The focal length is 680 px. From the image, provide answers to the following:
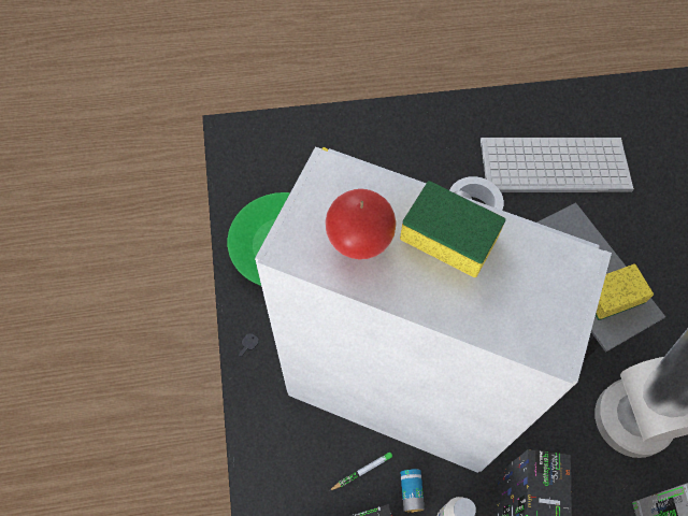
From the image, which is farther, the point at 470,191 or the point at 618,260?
the point at 470,191

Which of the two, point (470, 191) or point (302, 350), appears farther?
point (470, 191)

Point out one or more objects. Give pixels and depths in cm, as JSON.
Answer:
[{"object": "pencil", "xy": [362, 471], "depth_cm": 111.0}, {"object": "sponge", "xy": [452, 228], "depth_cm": 69.4}, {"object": "keyboard", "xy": [556, 165], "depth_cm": 137.8}]

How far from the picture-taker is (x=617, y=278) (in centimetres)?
110.0

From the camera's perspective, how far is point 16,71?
2588 millimetres

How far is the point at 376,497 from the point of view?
1.10 meters

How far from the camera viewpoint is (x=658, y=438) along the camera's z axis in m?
1.02

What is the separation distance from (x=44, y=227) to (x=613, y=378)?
185.7 cm

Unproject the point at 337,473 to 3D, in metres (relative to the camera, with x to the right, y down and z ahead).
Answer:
(-0.011, 0.353, 1.117)

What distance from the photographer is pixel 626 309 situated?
1104 mm

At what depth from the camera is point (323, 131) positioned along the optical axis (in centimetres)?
143.1

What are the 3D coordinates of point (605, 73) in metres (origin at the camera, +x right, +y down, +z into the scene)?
(1.029, -0.725, 2.624)

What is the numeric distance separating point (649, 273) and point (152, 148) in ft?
5.78

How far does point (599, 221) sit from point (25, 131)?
2.02 metres

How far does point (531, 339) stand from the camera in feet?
2.24

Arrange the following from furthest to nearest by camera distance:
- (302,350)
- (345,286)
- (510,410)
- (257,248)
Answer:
(257,248)
(302,350)
(510,410)
(345,286)

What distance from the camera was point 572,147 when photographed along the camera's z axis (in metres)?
1.40

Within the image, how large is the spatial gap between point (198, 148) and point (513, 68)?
1244 millimetres
